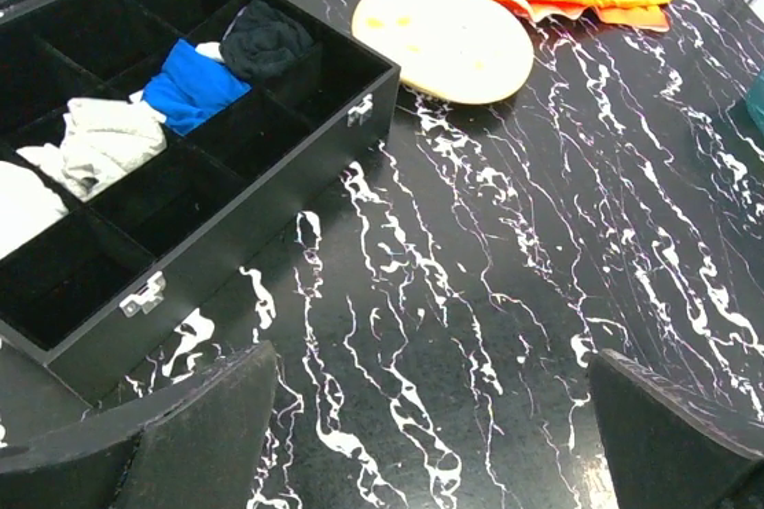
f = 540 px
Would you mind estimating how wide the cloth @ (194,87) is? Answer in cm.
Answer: ~5.8 centimeters
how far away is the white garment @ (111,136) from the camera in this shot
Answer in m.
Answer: ~0.381 meters
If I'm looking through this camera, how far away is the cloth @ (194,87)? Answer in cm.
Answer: ~42.6 centimeters
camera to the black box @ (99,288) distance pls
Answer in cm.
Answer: ~38.0 centimeters
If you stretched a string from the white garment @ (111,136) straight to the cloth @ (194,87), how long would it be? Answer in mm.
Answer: ~79 millimeters
